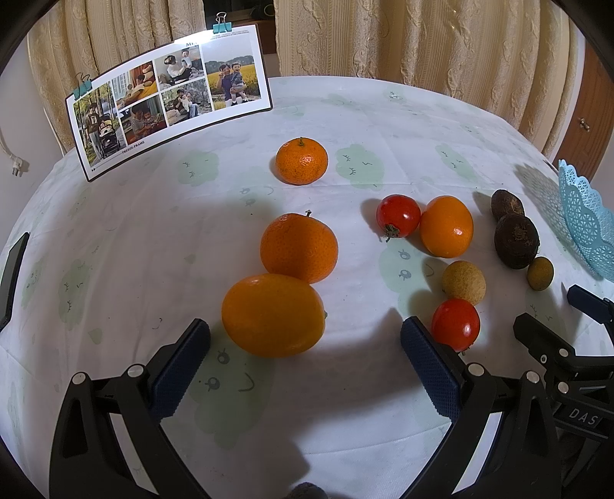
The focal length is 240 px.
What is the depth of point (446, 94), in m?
0.478
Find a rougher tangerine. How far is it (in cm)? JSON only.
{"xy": [299, 248], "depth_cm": 10.7}
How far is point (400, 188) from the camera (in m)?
0.178
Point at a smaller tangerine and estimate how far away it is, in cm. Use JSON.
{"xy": [301, 161], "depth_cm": 16.1}
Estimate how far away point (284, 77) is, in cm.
32.3
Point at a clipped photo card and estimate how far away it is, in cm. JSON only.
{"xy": [169, 96], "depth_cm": 22.1}
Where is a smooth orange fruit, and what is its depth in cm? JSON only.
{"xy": [273, 315], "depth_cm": 8.7}
